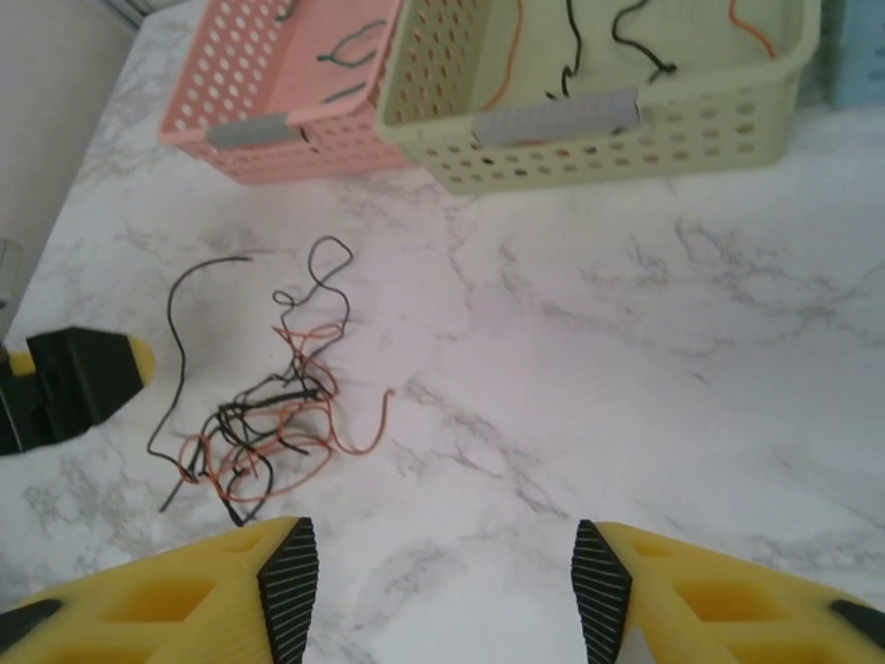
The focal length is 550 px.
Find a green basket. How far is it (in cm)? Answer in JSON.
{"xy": [714, 116], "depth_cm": 24.7}
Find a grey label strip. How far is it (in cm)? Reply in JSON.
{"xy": [606, 111], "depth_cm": 24.0}
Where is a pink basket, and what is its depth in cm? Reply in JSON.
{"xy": [271, 68], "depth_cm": 50.6}
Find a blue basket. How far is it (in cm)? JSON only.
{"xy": [855, 40], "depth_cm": 22.9}
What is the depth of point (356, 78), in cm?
45.7
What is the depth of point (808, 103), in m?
0.282
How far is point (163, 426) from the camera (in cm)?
43.6
